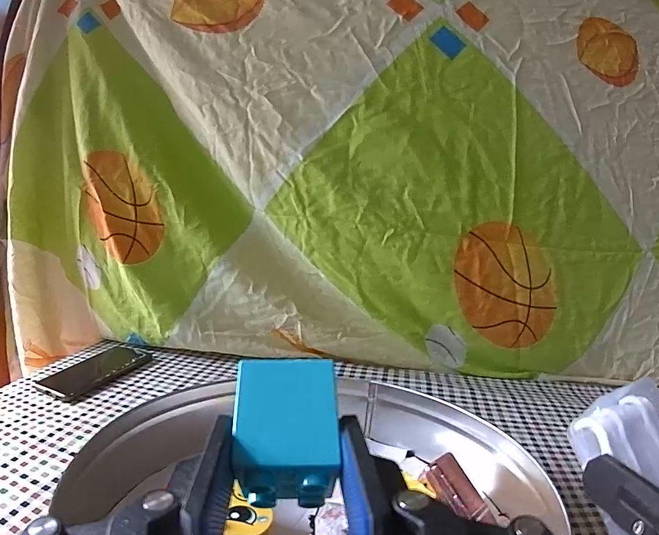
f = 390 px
Q: Given 1 m, is the surface at (155,358) nearer the camera than that? (yes/no)
A: Yes.
Q: If I'm looking through this camera, how far away is the surface at (476,444)?
A: It's 0.231 m away.
Q: Give an estimate of the distance between the surface at (505,238) and the surface at (385,125).
A: approx 0.197 m
Q: Guess how far the round brushed-metal tray at (506,461) is from the lens.
A: Approximately 0.201 m.
Q: the depth at the surface at (257,398)?
A: Maybe 0.110 m.
